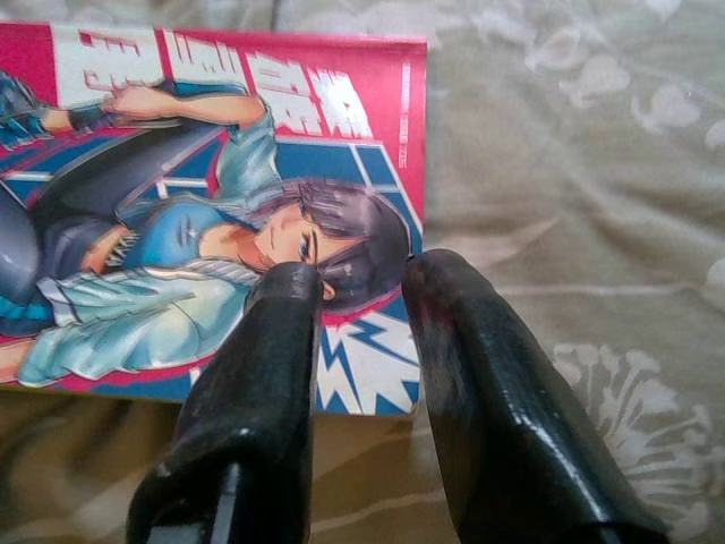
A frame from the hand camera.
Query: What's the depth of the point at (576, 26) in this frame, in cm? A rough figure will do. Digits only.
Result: 20
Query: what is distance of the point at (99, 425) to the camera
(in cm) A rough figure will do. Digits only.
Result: 15
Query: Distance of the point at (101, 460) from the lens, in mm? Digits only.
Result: 149
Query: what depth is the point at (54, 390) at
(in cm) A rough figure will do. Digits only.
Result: 14
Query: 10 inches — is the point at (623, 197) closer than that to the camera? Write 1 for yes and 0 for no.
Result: 1
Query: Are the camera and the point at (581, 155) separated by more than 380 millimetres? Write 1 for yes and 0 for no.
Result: 0
